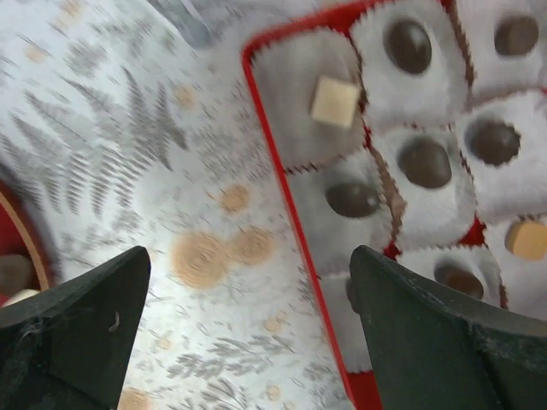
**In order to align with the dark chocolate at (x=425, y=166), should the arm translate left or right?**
My answer: right.

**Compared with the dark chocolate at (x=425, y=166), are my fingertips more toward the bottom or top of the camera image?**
The fingertips are nearer the bottom of the camera image than the dark chocolate at (x=425, y=166).

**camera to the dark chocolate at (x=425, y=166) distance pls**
Depth: 255 millimetres.

